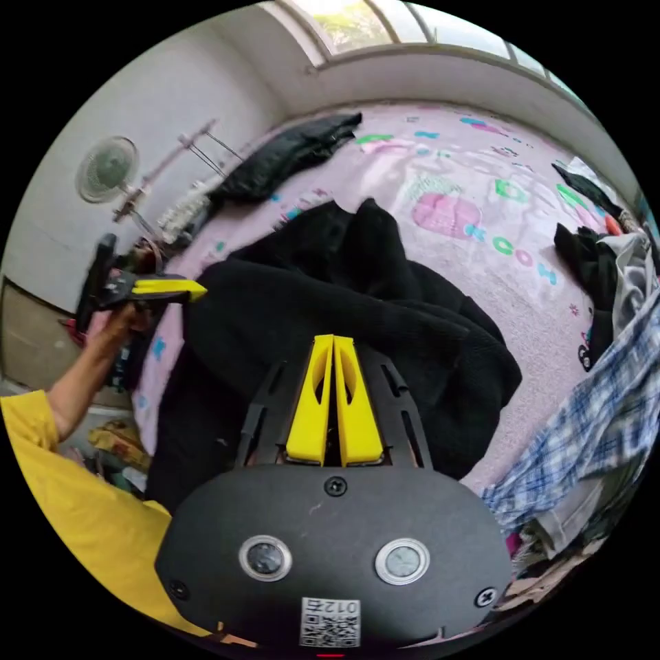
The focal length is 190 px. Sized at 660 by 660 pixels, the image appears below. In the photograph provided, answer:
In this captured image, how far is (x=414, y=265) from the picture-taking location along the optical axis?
23.6 centimetres

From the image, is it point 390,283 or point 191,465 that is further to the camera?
point 191,465

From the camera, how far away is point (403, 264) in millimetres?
222

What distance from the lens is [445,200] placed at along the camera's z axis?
0.300m

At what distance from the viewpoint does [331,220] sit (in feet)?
1.017

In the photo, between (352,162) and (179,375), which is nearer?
(179,375)

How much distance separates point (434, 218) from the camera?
29.7cm

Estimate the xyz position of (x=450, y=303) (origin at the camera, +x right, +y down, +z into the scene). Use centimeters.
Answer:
(13.4, -3.5, 19.0)

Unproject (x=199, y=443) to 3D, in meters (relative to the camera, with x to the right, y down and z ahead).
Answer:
(-0.248, 0.204, 0.277)

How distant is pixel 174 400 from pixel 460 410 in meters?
0.502

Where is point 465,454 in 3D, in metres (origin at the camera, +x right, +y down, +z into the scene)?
(0.117, 0.104, 0.124)

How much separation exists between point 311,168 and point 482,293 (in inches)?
25.08

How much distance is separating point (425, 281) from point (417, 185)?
311 mm

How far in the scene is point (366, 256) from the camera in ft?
0.839

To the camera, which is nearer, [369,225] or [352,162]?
[369,225]

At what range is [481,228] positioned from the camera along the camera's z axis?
0.259 meters

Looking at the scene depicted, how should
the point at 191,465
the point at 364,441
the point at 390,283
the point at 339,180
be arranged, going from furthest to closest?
the point at 339,180
the point at 191,465
the point at 390,283
the point at 364,441

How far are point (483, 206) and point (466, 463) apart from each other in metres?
0.449

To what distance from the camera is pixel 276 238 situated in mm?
324

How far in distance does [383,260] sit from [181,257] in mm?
890

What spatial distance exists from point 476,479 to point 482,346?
188mm

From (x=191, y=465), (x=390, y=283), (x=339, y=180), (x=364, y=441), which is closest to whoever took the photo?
(x=364, y=441)

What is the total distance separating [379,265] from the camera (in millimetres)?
235
